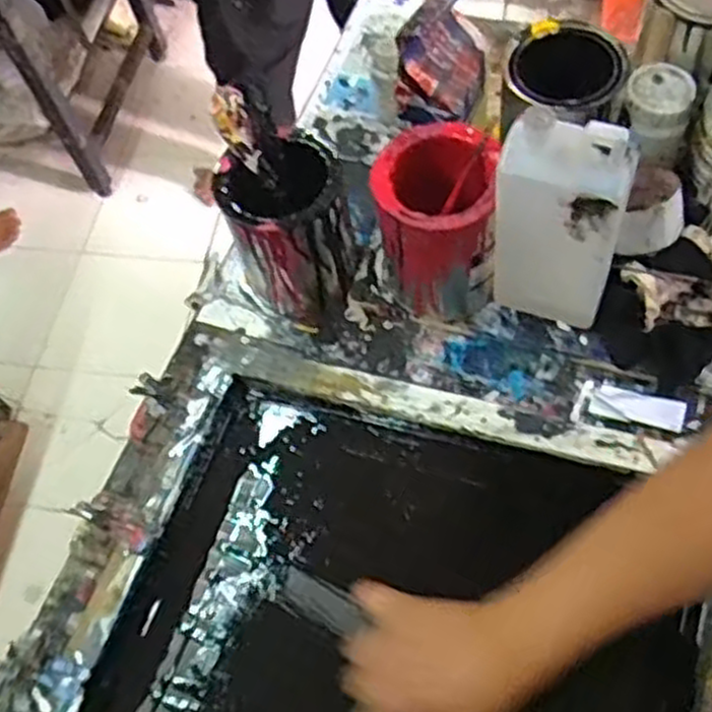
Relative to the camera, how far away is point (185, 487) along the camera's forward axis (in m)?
0.686

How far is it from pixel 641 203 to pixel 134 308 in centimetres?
139.3

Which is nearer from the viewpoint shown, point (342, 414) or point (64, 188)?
point (342, 414)

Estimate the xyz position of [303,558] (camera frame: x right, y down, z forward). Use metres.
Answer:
(-0.043, 0.168, 0.660)

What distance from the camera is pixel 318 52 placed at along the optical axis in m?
1.650

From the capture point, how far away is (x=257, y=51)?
4.655 ft

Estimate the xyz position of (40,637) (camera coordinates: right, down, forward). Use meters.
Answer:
(-0.258, 0.231, 0.667)

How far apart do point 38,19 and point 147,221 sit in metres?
0.503

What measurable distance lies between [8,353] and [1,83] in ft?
1.975

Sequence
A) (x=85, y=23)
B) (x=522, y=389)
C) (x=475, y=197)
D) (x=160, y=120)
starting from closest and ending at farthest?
(x=475, y=197) → (x=522, y=389) → (x=85, y=23) → (x=160, y=120)

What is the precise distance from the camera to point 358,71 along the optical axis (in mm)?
931

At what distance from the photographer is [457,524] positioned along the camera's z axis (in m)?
0.649

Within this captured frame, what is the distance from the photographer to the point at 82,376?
1816 mm

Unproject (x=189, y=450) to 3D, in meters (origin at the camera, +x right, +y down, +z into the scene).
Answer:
(-0.143, 0.082, 0.697)

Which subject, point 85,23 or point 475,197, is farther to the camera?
point 85,23

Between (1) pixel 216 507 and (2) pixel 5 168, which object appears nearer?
(1) pixel 216 507

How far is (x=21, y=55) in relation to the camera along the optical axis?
164.8 centimetres

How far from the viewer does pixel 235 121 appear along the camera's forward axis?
2.227 feet

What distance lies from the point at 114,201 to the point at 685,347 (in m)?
1.678

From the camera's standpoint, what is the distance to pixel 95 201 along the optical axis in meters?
2.076

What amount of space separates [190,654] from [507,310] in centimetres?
40.4

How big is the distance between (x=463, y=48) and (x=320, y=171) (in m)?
0.169

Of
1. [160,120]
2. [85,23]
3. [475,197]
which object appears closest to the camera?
[475,197]
